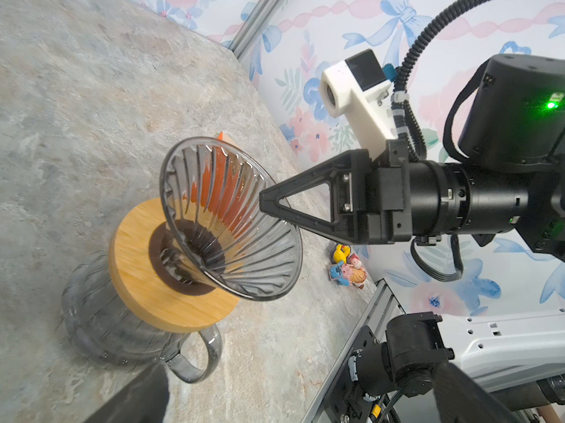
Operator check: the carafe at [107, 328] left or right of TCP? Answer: left
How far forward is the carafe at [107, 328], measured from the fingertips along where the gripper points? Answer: around 0.088 meters
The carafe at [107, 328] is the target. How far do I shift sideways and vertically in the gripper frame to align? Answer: 0.142 meters left, 0.071 meters down
